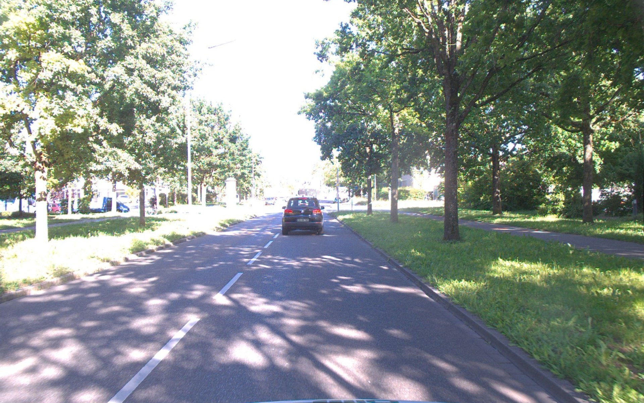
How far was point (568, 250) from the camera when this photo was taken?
521 inches

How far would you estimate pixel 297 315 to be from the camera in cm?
720

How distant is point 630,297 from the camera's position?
7341mm

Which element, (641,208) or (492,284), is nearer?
(492,284)

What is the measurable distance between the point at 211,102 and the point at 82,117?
36.4 m

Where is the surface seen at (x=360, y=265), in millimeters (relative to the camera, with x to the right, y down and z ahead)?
(787, 1517, 12885)

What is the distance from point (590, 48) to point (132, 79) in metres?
12.0

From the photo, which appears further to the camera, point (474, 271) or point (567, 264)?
point (567, 264)

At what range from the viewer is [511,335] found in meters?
5.77

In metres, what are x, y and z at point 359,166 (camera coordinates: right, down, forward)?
(2.46, -2.38, 41.92)

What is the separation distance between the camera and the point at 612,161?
1315 inches

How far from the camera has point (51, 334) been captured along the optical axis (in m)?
6.27

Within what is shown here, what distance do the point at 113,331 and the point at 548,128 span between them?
28764mm

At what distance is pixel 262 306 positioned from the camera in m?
7.71

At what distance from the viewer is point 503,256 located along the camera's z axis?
13248 millimetres

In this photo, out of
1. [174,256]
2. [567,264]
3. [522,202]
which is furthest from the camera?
[522,202]

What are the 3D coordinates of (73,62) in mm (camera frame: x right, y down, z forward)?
(-7582, -3870, 16195)

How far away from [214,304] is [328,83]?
71.2ft

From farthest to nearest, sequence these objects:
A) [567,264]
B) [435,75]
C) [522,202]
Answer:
[522,202]
[435,75]
[567,264]

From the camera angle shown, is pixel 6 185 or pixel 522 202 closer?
pixel 6 185

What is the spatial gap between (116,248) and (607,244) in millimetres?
14050

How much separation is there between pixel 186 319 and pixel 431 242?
10251 mm

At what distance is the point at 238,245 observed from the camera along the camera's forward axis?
18118mm
